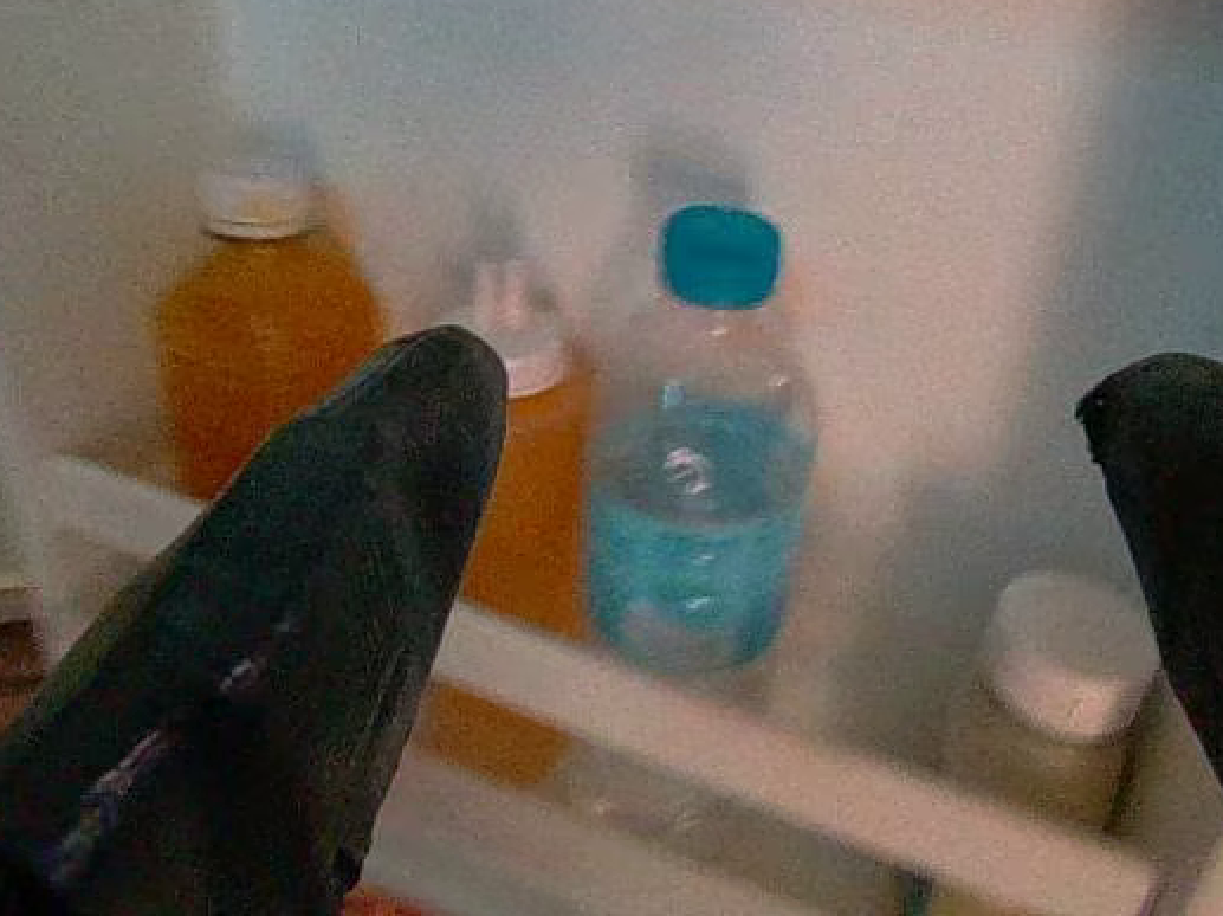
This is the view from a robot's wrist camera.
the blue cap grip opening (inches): 1
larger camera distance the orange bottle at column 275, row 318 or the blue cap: orange bottle
